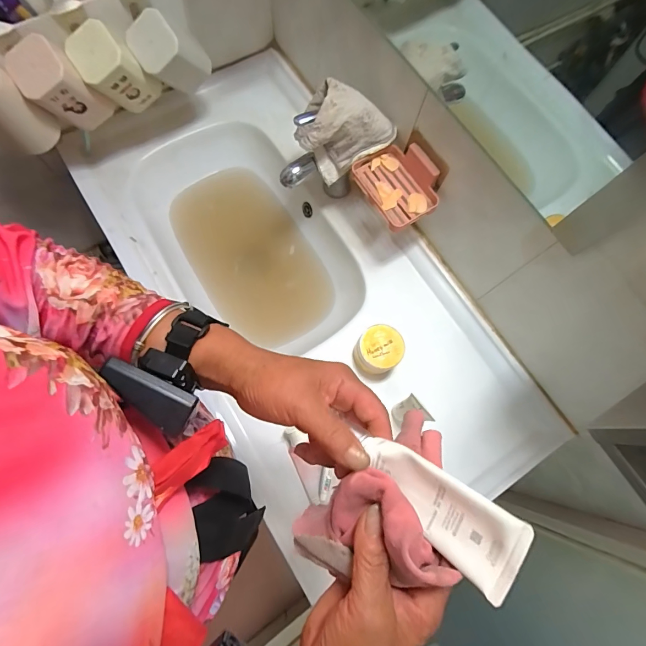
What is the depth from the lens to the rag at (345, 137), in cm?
54.4
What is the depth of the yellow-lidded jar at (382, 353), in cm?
58.7
